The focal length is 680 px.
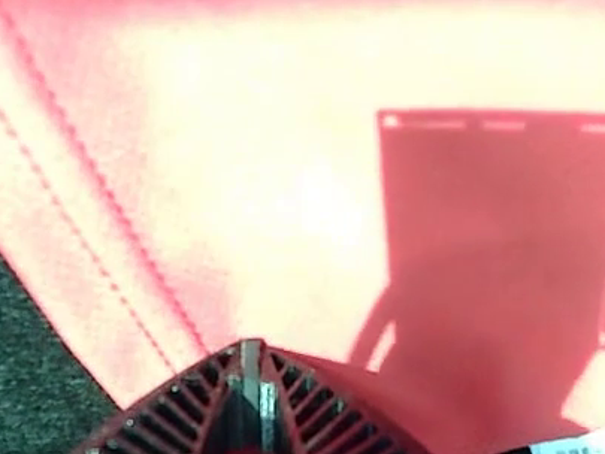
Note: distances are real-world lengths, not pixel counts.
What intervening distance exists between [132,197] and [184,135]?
0.01m

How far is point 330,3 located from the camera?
0.10m

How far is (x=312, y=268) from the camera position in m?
0.12

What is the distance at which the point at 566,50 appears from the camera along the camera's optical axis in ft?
0.35

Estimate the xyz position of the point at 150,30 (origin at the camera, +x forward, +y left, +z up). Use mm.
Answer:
(100, 22, 28)

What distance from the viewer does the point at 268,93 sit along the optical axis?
0.346 feet

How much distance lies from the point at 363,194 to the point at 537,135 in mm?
30

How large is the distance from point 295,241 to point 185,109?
0.03 m

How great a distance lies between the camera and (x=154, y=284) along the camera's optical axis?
11.7 cm

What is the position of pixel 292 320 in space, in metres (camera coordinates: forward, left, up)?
(0.122, 0.002, -0.017)

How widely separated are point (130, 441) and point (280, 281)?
0.122 ft

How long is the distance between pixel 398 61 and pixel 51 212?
60 millimetres

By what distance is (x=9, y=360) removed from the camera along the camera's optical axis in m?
0.12

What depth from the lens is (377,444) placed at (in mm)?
94

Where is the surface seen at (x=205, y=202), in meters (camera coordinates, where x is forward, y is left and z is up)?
(0.112, 0.016, 0.004)

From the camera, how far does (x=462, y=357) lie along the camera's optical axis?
0.13 meters

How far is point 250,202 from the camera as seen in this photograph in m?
0.11
